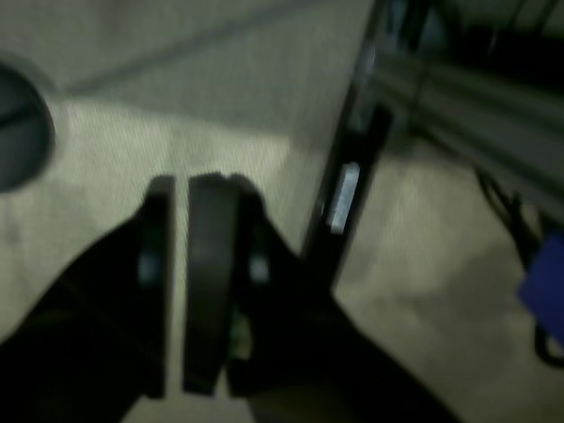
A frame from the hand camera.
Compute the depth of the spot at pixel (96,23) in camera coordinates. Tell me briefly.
I'd say 423 mm.
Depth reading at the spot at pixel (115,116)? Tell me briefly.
I'd say 450 mm.
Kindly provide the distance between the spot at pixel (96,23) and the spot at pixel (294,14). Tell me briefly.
I get 165 mm.
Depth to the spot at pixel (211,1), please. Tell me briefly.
Roughly 422 mm from the viewpoint.
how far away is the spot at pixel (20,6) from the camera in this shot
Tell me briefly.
It's about 416 mm away.
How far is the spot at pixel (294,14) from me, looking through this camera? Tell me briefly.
I'd estimate 428 mm.
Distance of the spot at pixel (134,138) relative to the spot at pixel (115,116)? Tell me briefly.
That's roughly 26 mm.
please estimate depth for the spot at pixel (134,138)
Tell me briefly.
Roughly 457 mm from the viewpoint.
